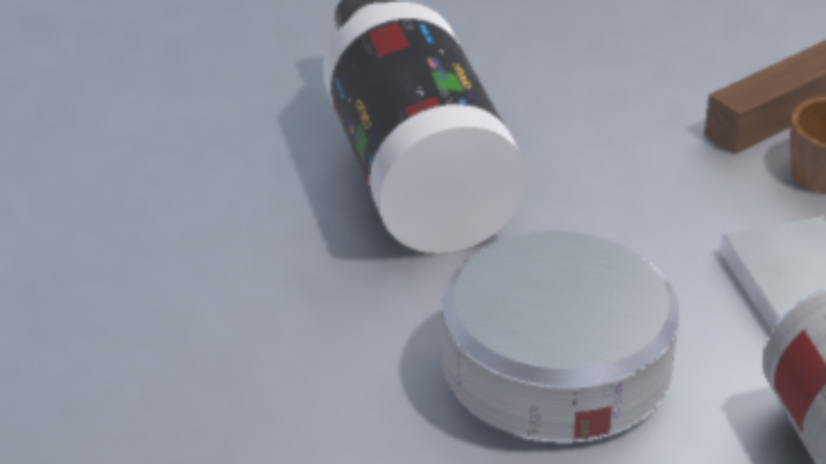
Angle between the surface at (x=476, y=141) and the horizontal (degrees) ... 90
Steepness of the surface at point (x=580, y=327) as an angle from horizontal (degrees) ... 0
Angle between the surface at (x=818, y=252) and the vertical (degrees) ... 90
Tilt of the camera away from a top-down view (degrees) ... 52
